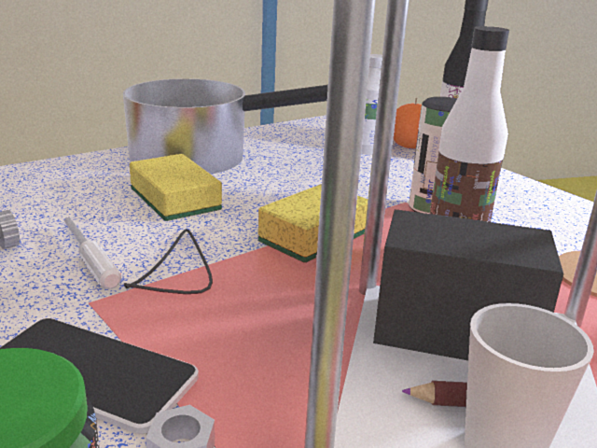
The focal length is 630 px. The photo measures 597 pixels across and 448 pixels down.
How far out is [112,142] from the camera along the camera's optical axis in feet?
9.196

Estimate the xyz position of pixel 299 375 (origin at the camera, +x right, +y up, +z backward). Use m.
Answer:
(0.001, -0.115, -0.483)

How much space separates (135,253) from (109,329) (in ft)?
0.448

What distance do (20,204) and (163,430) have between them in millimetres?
447

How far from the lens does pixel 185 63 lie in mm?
2751

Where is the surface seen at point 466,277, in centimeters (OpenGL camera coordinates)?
(12.3, -3.9, -46.9)

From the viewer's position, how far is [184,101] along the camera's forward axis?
970mm

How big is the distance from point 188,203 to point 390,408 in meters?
0.373

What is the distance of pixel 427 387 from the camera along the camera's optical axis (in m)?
0.445

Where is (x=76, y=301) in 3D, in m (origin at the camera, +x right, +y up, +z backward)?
(-0.199, -0.069, -0.562)

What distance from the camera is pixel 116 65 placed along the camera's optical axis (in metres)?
2.671

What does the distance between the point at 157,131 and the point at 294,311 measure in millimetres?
376

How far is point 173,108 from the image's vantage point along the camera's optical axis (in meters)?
0.808

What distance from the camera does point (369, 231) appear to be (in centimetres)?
56.6

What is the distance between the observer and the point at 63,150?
2.757 meters

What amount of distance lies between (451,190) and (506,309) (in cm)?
22.6

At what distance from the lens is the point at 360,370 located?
0.481m
